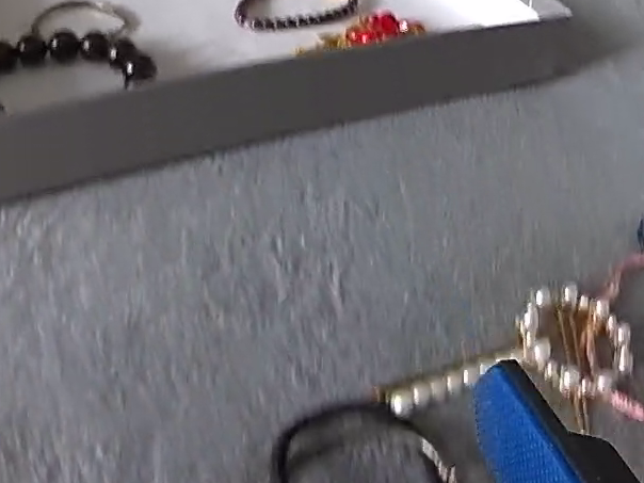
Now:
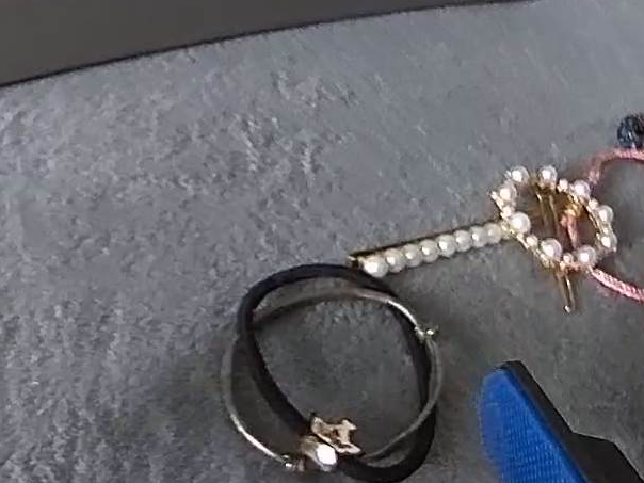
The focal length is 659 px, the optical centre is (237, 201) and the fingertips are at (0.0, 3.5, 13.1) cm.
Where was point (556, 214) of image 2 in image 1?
[576, 335]
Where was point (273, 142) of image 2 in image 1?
[301, 266]
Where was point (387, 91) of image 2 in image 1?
[412, 202]
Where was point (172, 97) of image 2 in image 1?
[200, 214]
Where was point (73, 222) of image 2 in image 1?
[107, 355]
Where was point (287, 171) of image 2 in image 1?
[315, 298]
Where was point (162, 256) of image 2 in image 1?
[197, 394]
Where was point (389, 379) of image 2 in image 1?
out of view
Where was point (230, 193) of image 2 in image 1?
[260, 325]
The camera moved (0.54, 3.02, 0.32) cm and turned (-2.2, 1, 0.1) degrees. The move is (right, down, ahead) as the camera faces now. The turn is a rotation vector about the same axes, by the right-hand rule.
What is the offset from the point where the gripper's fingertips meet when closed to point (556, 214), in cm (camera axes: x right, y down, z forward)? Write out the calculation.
Same point in image 1: (576, 335)
Lens distortion: too large to triangulate
Depth by eye ≈ 18.1 cm
Right of the camera ≈ 9.5 cm
Down from the camera ≈ 0.4 cm
Offset = (right, down, depth) - fingertips = (9.5, 0.4, 18.1) - (0.0, 3.5, 13.1) = (9.5, -3.1, 5.0) cm
Between the fingers? no
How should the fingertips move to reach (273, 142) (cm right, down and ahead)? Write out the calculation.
Same point in image 1: (301, 266)
Lens distortion: small
With the camera's turn undone = (301, 266) rotated by (2.2, -1, -0.1) degrees = (289, 240)
Disparity in y = 240 - 142 = 98 px
Pixels from centre = 240 - 201 = 39 px
Depth = (focal length * move down - pixels from centre * move ahead) / disparity = (659 * 3.02 - 39 * 0.32) / 98 = (1990.18 - 12.48) / 98 = 1977.7 / 98 = 20.2 cm
Right of the camera = (x - centre x) * depth / focal length = (273 - 237) * 20.2 / 659 = 1.1 cm
Down from the camera = (y - centre y) * depth / focal length = (142 - 201) * 20.2 / 659 = -1.8 cm
Offset = (right, down, depth) - fingertips = (1.1, -1.8, 20.2) - (0.0, 3.5, 13.1) = (1.1, -5.3, 7.1) cm
Between the fingers? no
